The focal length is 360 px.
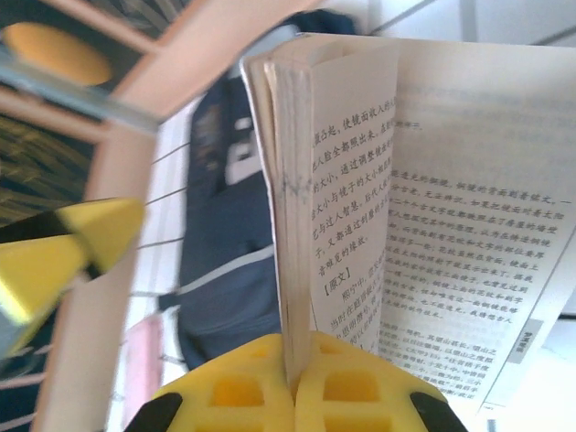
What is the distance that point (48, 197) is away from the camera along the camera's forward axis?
755 millimetres

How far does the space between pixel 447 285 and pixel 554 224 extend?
0.048 metres

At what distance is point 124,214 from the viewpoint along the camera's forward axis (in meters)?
0.264

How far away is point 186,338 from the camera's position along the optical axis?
1.474ft

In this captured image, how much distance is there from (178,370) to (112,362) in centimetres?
31.8

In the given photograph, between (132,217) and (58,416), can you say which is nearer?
(132,217)

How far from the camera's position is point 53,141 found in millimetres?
776

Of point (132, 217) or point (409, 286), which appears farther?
point (132, 217)

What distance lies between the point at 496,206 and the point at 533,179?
0.016m

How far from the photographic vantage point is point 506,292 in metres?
0.157

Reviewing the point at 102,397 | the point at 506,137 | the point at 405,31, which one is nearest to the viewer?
the point at 506,137

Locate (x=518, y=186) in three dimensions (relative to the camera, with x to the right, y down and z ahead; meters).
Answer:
(0.087, -0.011, 0.136)

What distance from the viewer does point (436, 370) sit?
0.187 meters

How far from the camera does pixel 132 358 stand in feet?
2.042

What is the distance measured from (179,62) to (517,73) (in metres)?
0.690

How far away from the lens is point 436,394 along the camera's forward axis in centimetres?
6.2

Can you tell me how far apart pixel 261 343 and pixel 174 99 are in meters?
0.837

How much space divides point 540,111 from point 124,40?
0.715 metres

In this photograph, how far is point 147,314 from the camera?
67.9 cm

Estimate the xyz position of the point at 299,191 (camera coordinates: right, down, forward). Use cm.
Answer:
(0.2, -0.5, 6.8)

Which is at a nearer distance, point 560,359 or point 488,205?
point 488,205

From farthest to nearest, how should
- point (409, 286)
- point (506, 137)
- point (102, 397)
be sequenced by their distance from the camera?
point (102, 397)
point (409, 286)
point (506, 137)

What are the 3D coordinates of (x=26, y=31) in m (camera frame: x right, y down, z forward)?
(-0.477, -0.335, 0.654)
